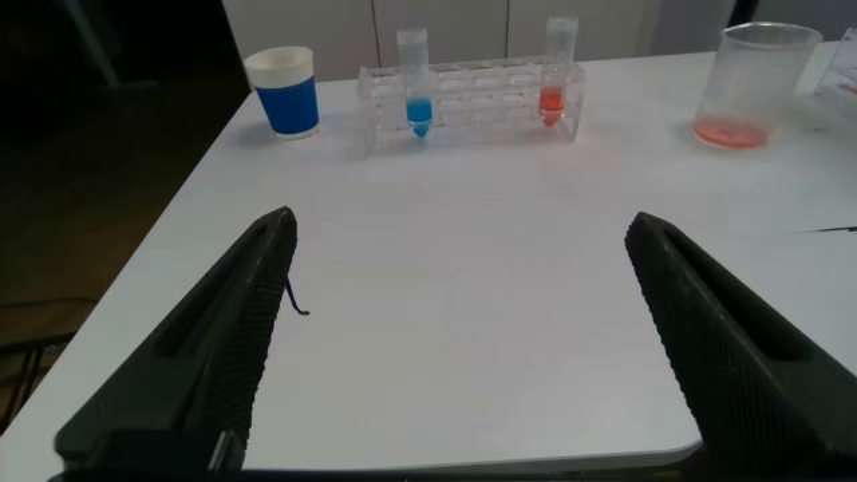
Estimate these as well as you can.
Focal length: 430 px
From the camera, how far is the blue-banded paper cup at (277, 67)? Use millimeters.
468 millimeters
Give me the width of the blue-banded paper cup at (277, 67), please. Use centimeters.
6.3 centimeters
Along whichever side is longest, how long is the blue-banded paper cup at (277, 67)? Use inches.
4.1 inches
